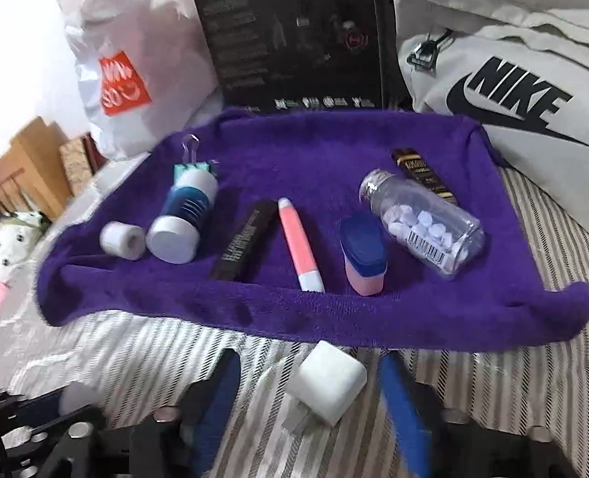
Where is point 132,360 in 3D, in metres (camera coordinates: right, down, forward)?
(-0.109, 0.077, 0.170)

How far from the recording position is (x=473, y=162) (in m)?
0.200

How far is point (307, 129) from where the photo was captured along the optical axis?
0.286 meters

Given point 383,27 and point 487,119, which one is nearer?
point 487,119

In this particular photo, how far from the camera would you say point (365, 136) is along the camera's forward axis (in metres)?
0.270

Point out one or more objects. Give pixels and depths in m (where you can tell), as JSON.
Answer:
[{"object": "blue-capped pink case", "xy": [364, 256], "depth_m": 0.144}, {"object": "clear pill bottle", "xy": [423, 226]}, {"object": "white charger cube", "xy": [326, 390], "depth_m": 0.113}]

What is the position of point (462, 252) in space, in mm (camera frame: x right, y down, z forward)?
(91, 5, 149)

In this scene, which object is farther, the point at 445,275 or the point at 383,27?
the point at 383,27

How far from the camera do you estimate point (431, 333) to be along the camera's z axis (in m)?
0.120

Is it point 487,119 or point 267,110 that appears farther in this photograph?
point 267,110

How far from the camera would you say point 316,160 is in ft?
0.902

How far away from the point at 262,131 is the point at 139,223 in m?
0.150

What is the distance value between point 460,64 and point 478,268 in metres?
0.197

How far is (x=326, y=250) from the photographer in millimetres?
196

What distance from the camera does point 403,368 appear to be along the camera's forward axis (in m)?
0.093

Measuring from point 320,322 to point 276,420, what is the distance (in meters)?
0.054

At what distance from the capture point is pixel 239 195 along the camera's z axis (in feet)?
0.856

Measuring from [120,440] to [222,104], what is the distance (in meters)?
0.425
